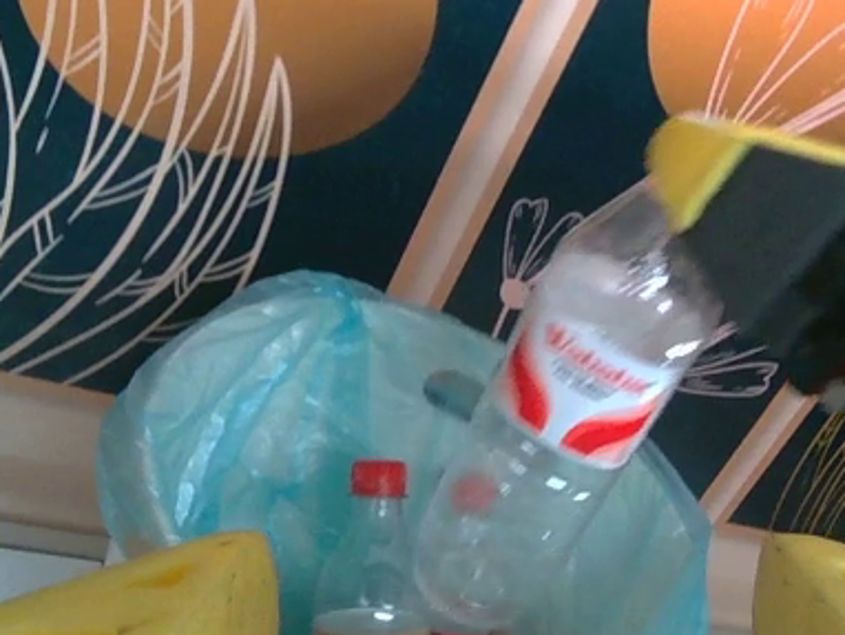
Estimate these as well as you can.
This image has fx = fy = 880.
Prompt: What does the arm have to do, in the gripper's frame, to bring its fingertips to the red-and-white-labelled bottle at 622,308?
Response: right: 3.8 centimetres, down: 7.3 centimetres, forward: 18.5 centimetres

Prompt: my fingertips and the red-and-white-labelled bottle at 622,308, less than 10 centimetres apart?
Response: no

